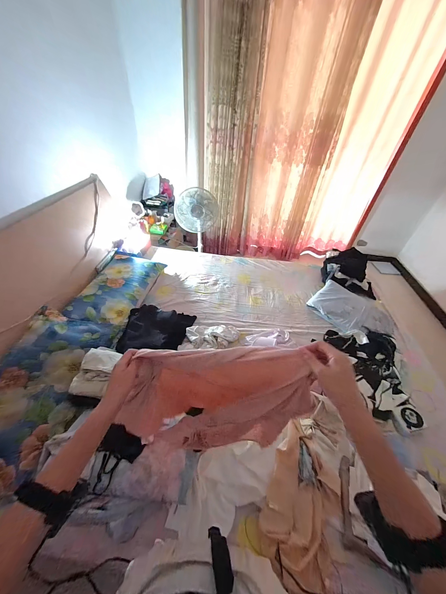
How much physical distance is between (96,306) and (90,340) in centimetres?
27.2

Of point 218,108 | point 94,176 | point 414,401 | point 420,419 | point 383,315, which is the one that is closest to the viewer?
point 420,419

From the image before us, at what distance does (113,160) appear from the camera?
6.197ft

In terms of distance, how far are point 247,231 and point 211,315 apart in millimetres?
1651

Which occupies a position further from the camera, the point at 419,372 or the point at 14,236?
the point at 419,372

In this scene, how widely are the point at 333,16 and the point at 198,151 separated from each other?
1.366 metres

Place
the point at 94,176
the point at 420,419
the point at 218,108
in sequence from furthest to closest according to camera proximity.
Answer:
the point at 218,108
the point at 94,176
the point at 420,419

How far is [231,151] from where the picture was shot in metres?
2.051

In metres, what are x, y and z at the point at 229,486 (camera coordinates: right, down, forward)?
(0.024, 0.712, 0.803)

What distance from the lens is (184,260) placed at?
1.865m

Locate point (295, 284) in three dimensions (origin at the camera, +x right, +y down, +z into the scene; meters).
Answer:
(0.565, -0.097, 1.668)

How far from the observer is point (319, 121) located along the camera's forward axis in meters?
1.946

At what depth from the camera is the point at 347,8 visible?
1.537 meters

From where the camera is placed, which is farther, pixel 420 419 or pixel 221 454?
pixel 420 419

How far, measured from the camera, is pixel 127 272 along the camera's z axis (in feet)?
4.894

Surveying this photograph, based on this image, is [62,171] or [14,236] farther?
[62,171]

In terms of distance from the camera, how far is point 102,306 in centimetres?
124.4

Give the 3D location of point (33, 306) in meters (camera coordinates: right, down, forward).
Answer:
(-1.002, 0.053, 1.130)

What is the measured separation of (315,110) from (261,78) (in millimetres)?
545

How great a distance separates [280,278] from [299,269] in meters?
0.186

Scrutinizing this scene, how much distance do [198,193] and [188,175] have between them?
837mm

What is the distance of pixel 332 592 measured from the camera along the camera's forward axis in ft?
2.125

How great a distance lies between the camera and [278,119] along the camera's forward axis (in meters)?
1.976
